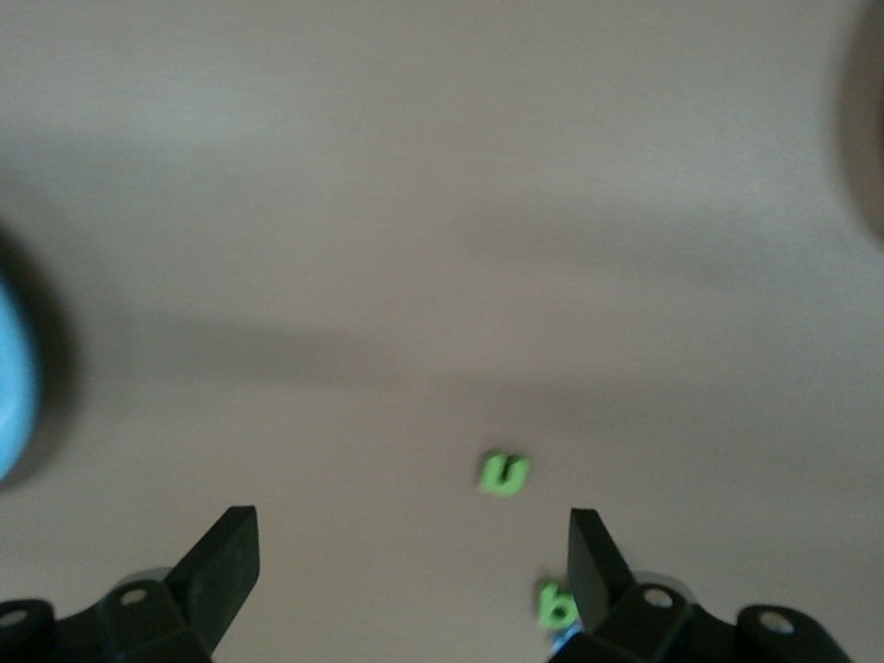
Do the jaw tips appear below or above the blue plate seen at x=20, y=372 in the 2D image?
below
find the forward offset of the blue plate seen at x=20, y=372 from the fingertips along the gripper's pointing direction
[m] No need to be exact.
0.12 meters
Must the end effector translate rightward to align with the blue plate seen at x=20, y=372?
no
